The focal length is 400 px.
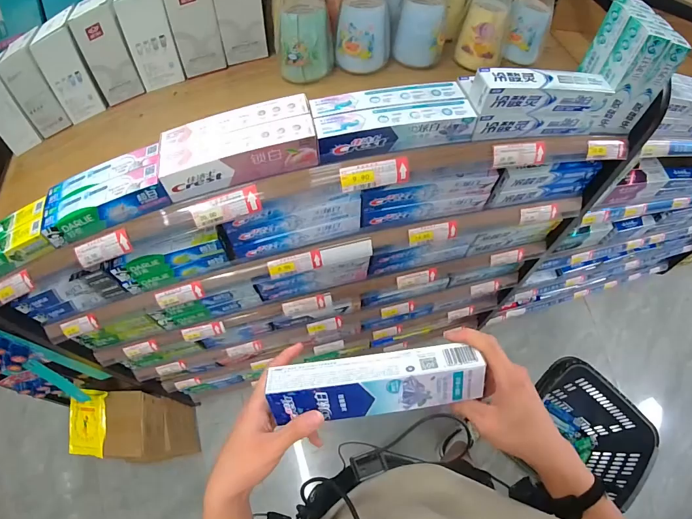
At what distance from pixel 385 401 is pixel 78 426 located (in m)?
1.189

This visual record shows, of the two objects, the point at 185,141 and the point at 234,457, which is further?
the point at 185,141

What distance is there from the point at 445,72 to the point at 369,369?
0.493 metres

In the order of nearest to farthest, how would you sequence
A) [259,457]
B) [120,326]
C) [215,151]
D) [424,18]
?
[259,457]
[215,151]
[424,18]
[120,326]

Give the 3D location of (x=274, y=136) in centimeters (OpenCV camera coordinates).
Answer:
(-9.0, -15.0, 47.1)

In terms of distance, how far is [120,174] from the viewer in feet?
1.549

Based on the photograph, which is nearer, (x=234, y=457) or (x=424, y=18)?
(x=234, y=457)

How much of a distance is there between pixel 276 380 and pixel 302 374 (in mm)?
29

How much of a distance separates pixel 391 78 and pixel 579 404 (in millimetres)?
1393

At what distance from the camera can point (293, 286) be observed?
2.665 feet

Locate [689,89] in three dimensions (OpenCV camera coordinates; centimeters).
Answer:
(61.5, -35.5, 49.6)

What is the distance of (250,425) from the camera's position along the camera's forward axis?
37.2 cm

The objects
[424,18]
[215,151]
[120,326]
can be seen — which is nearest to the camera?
[215,151]

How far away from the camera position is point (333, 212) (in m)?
0.636

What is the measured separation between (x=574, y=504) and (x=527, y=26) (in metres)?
0.716

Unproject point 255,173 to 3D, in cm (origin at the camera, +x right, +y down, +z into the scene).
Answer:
(-11.7, -11.1, 49.8)

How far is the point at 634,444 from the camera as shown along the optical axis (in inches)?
39.74

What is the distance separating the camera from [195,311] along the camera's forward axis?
796mm

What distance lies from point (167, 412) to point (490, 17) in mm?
1419

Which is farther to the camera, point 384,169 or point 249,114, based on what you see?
point 384,169

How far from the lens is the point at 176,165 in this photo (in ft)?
1.509

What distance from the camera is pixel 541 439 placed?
1.099 feet

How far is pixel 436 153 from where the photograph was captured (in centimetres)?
56.4
